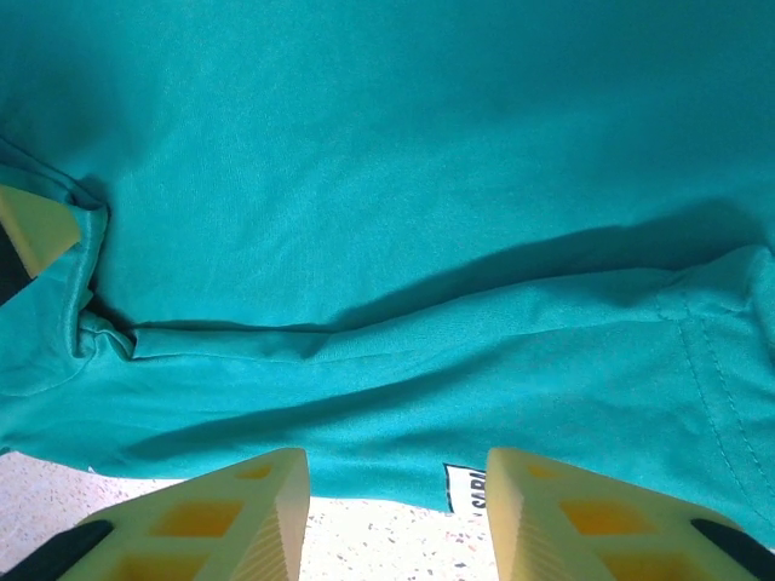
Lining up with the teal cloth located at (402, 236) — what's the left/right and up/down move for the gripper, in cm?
right: 0.3 cm, up: 1.6 cm
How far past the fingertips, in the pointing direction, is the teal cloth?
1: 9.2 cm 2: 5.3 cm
1
